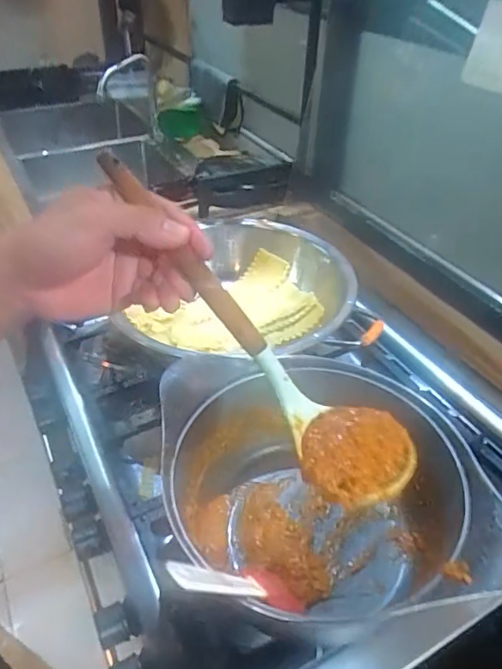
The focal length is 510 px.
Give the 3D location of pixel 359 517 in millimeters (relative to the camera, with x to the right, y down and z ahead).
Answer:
(125, 209, 586)

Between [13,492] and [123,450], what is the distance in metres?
1.073

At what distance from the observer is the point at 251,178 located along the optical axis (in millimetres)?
1129

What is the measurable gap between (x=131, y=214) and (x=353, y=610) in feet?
1.436

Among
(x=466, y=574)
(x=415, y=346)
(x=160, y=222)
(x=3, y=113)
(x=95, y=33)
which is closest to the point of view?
(x=160, y=222)

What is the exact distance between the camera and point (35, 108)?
1.734 m

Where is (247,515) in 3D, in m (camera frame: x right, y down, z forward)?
(-0.004, 0.210, 0.593)

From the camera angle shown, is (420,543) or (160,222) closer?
(160,222)

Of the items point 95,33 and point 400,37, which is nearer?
point 400,37

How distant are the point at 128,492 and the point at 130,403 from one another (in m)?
0.171

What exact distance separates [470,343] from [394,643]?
46.6cm

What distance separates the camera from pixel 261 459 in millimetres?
661

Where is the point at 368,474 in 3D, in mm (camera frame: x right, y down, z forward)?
(77, 91, 334)

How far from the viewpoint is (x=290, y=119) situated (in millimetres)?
1104

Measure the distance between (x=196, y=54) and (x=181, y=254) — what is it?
1.400 metres

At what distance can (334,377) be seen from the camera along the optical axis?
2.062 feet

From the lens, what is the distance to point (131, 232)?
35.2 cm

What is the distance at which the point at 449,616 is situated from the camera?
21.07 inches

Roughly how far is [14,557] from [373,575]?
1267 mm

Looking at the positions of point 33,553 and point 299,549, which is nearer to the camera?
point 299,549

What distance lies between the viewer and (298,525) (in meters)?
0.579

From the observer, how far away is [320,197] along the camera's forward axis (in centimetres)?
105.8

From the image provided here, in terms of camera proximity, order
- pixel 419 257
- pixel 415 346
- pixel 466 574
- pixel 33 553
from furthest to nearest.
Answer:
1. pixel 33 553
2. pixel 419 257
3. pixel 415 346
4. pixel 466 574
